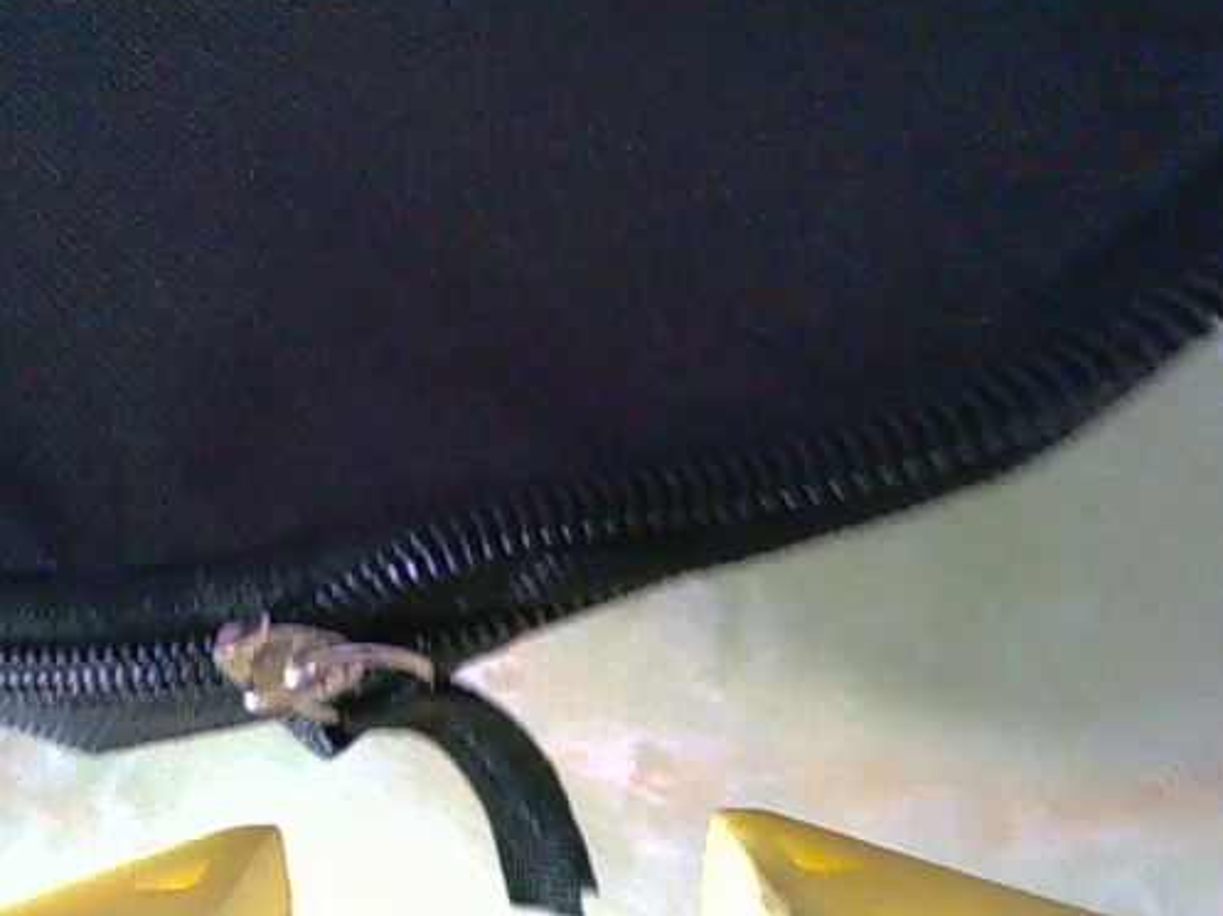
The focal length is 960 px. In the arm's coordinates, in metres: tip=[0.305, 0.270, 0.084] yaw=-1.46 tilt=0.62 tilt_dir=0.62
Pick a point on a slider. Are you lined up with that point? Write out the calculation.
Slider: at (284, 663)
Going straight down, the gripper lands at: (632, 742)
Gap right in the image: about -0.011 m
Gap up in the image: about 0.021 m
Image right, in the arm's axes = (cos(yaw), sin(yaw)) = (cos(-1.46), sin(-1.46)) = (0.111, -0.994)
Image up, in the arm's axes = (-sin(yaw), cos(yaw)) = (0.994, 0.111)
Move = gap right * image right + gap up * image up = -0.011 * (0.111, -0.994) + 0.021 * (0.994, 0.111) = (0.020, 0.013) m
Goal = tip + move = (0.305, 0.270) + (0.020, 0.013) = (0.325, 0.283) m
Length of the move = sqrt(0.020^2 + 0.013^2) = 0.024 m
Lined up (within 0.02 m)? 0.024 >= 0.02, so no
